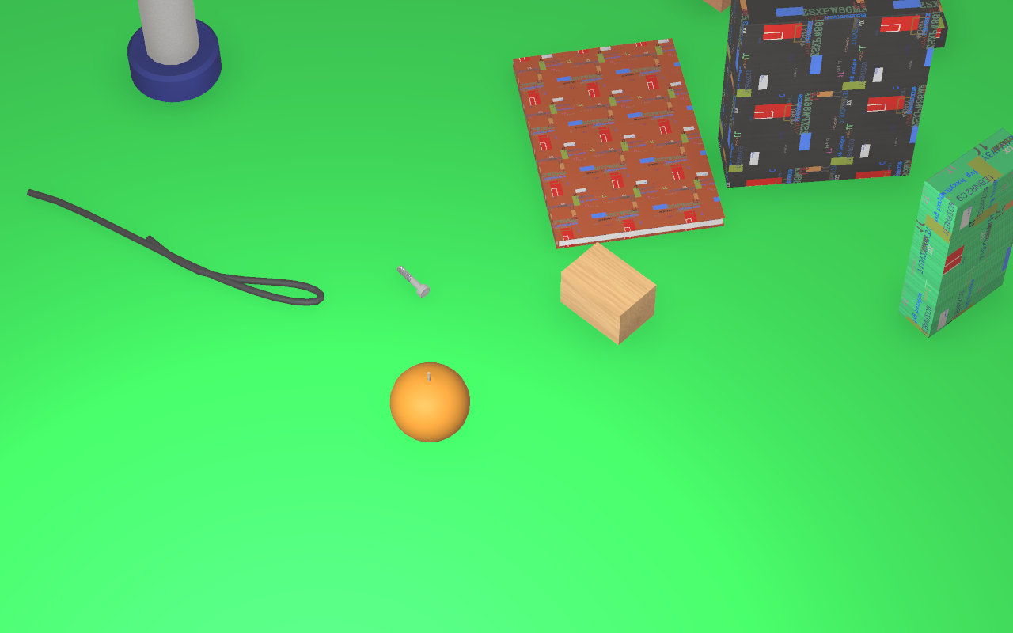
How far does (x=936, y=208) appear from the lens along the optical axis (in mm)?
2012

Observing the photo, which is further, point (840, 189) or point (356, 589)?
point (840, 189)

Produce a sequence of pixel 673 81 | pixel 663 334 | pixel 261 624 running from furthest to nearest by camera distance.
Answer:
pixel 673 81 → pixel 663 334 → pixel 261 624

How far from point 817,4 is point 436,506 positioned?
525 mm

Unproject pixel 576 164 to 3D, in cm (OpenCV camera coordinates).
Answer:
(6.3, -13.7, 223.1)

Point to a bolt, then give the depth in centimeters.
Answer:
(419, 287), 214.8 centimeters

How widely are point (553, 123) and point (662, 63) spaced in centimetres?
12.5

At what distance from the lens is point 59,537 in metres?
2.008

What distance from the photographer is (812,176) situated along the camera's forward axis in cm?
222.6

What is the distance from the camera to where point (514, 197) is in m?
2.223

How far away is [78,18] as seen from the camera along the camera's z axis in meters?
2.358

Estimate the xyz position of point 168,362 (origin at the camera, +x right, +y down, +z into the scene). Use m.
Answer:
(-0.286, 0.039, 2.114)

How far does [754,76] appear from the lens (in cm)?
211.4

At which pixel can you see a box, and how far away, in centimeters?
(824,89), 213.4 centimeters

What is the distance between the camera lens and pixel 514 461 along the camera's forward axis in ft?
6.731

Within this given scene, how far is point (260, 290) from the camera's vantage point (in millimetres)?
2152

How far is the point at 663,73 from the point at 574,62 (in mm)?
83

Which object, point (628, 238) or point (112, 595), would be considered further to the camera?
point (628, 238)

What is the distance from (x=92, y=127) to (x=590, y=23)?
1.563 feet
